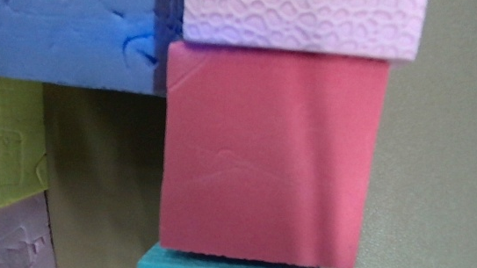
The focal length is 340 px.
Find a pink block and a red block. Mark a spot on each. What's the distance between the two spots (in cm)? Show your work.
Pink block: pixel (307, 6), depth ~ 8.2 cm
Red block: pixel (270, 151), depth ~ 9.3 cm
Difference in the image plane ~ 3.5 cm
Depth difference = 9.3 - 8.2 = 1.1 cm
Straight-line distance = sqrt(difference in the image plane**2 + depth difference**2) = sqrt(3.5**2 + 1.1**2) = 3.7 cm
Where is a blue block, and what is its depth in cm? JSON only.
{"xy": [65, 25], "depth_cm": 9.0}
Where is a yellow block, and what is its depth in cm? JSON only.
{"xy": [8, 144], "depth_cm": 13.3}
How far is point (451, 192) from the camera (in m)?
0.15
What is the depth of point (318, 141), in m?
0.09
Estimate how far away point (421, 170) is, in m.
0.15
